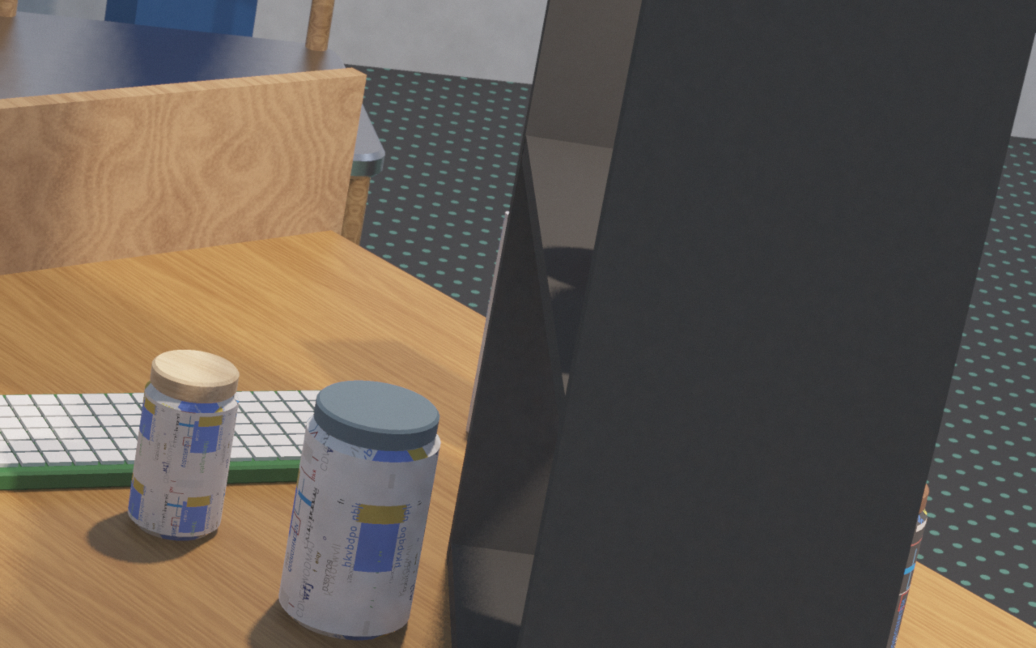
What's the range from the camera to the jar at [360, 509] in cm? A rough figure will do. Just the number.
191

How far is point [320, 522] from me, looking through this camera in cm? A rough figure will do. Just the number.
192

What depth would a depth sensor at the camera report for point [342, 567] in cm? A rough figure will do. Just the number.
193

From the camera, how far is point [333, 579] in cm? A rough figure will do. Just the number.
193

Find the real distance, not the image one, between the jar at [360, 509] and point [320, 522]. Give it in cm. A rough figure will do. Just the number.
3

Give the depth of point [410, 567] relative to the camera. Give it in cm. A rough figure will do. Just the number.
195

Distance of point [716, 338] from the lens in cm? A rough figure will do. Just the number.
153

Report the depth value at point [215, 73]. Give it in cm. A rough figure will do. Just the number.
355

